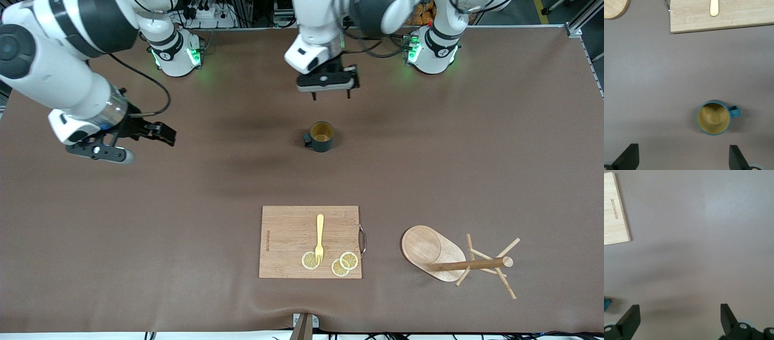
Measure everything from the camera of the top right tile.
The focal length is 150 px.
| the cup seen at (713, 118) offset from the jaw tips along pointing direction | 11.0 inches |
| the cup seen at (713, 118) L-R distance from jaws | right: 2.6 inches |
